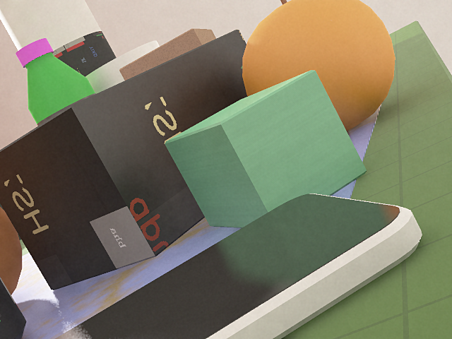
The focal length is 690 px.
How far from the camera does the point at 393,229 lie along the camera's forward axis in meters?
0.143

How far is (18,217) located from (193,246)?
0.339ft

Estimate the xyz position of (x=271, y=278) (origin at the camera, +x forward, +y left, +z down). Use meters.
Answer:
(0.149, -0.010, 0.024)

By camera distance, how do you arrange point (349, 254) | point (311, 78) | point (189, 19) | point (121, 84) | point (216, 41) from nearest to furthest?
1. point (349, 254)
2. point (311, 78)
3. point (121, 84)
4. point (216, 41)
5. point (189, 19)

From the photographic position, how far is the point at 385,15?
365.4cm

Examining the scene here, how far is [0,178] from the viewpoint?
316 mm

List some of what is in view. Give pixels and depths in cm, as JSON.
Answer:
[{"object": "block", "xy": [266, 152], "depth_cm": 22.0}]

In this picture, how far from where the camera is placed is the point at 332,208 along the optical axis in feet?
0.583

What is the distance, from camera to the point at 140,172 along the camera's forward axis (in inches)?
11.34

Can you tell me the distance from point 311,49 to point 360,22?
2.6cm

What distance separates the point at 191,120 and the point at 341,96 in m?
0.070

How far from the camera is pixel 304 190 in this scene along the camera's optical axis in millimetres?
224

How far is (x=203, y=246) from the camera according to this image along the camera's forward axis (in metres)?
0.255

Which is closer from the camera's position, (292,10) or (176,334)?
(176,334)

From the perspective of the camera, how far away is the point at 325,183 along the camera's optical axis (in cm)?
22.7

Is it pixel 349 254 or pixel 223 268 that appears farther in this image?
pixel 223 268

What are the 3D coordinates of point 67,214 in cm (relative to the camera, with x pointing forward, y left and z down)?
(30.0, 6.9, 1.9)

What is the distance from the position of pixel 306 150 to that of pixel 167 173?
0.091 m
